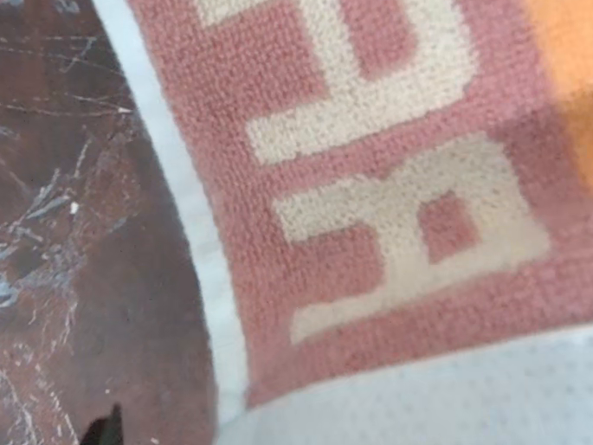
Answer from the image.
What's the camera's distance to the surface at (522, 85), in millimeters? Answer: Roughly 102 mm.
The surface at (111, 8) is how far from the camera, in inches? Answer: It's 4.3 in away.
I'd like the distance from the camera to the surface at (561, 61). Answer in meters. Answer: About 0.100 m from the camera.
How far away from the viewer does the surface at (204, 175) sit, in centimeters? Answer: That's 11.8 cm.
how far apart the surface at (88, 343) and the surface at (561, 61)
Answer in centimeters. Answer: Approximately 11.5 cm.
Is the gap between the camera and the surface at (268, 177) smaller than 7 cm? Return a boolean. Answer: False
